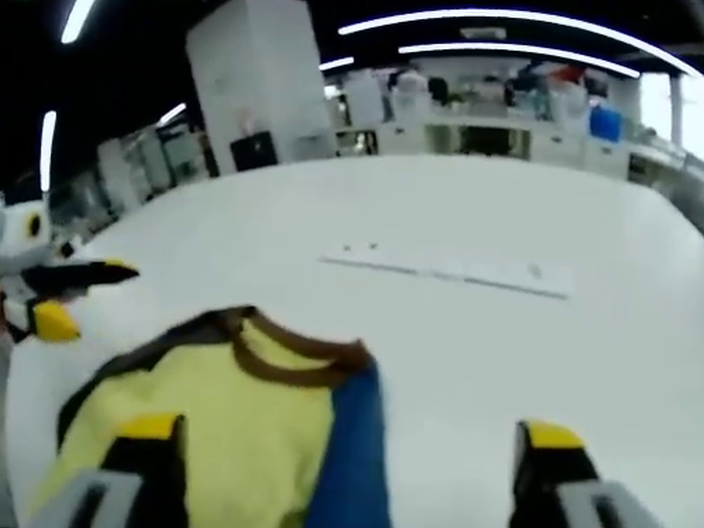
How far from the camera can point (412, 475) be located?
0.134m

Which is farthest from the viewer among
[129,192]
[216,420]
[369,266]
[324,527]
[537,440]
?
[129,192]

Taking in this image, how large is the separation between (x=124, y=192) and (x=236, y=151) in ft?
12.714

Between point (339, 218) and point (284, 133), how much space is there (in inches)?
95.20

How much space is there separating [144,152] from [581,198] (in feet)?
21.328

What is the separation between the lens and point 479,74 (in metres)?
4.554

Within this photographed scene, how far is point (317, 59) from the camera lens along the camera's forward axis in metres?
2.655

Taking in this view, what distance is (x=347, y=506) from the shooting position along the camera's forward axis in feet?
0.353

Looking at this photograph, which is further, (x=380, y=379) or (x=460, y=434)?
(x=380, y=379)

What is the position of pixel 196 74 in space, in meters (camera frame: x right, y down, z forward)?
(-1.636, -2.095, 2.286)

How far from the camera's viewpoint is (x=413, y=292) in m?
0.283

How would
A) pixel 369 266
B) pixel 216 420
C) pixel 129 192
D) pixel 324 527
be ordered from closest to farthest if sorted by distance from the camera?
pixel 324 527, pixel 216 420, pixel 369 266, pixel 129 192

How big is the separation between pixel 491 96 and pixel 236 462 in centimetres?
583.7

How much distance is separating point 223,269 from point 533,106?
5917 millimetres

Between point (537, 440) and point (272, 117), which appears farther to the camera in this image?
point (272, 117)

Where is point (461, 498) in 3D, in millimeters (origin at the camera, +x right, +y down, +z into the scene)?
(64, 131, 114)

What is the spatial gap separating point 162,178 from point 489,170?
6220mm

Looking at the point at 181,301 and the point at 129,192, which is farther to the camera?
the point at 129,192

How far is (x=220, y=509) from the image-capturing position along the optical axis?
0.112 m

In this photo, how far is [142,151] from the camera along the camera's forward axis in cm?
437.5

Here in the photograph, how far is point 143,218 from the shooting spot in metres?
0.991

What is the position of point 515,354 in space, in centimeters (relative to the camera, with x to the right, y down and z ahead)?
(13.0, 6.9, 19.4)

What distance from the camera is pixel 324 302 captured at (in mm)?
293
